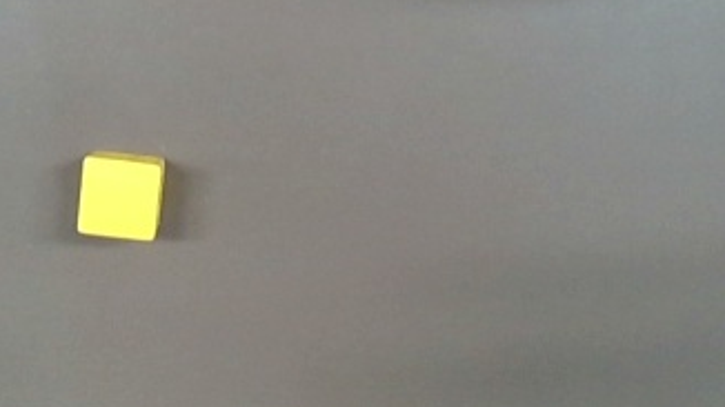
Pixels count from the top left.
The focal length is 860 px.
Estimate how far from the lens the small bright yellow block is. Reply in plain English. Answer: The photo places the small bright yellow block at a depth of 0.543 m.
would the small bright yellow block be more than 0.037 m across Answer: yes
